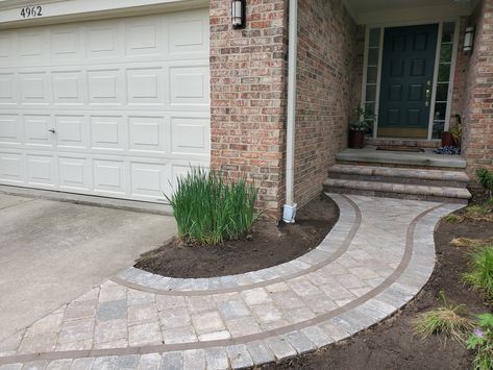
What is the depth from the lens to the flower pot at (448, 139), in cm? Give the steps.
Edge pixels: (448, 131), (448, 146)
Actual size across the view: about 26.3 cm
Apparent size = 146 - 131 = 15 px
Focal length: about 390 px
Depth = focal length * actual size / apparent size = 390 * 26.3 / 15 = 683.8 cm
